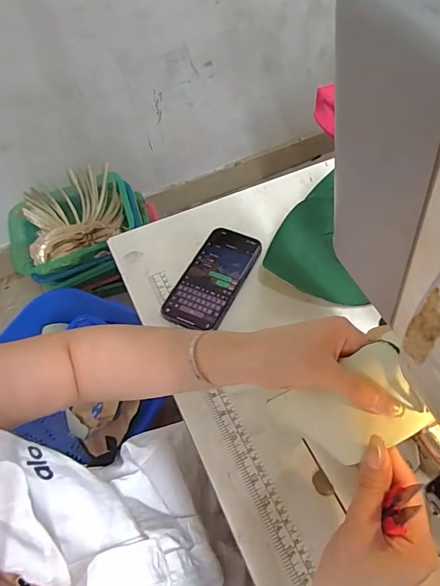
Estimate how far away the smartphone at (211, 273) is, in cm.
57.4
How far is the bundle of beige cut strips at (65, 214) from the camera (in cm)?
129.4
